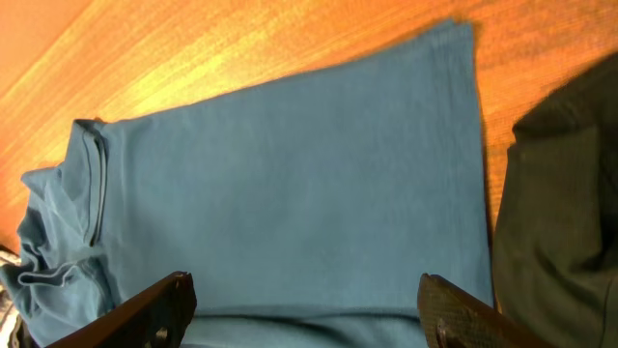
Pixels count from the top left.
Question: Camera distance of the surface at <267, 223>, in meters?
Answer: 0.309 meters

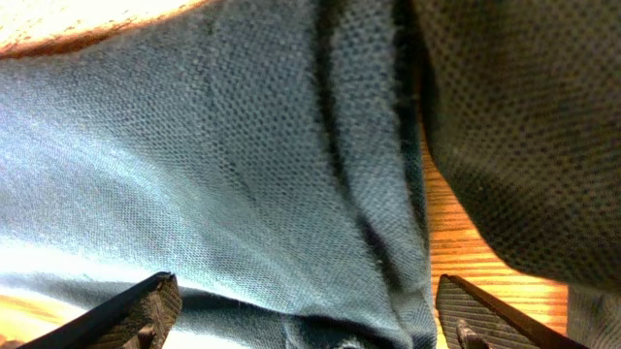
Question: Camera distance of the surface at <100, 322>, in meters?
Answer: 0.062 meters

